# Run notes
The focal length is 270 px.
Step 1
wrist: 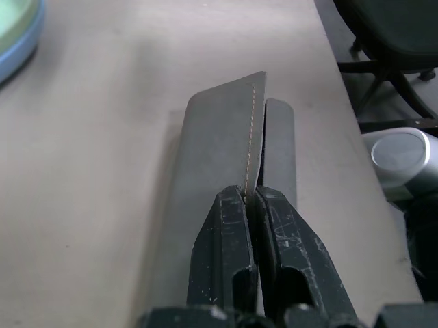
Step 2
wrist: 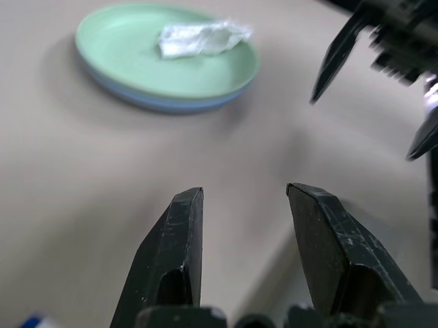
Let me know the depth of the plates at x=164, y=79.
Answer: ~29.5 centimetres
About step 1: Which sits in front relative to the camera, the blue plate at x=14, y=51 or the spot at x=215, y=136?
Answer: the spot at x=215, y=136
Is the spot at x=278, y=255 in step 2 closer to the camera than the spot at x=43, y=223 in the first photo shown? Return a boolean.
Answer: false
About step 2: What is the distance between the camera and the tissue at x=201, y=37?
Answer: ~34.7 centimetres
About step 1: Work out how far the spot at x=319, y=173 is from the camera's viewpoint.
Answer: ~17.3 centimetres
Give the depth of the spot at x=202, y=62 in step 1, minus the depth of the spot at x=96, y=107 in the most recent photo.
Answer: -5.0 centimetres
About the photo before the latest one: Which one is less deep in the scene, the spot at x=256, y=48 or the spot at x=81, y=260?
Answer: the spot at x=81, y=260
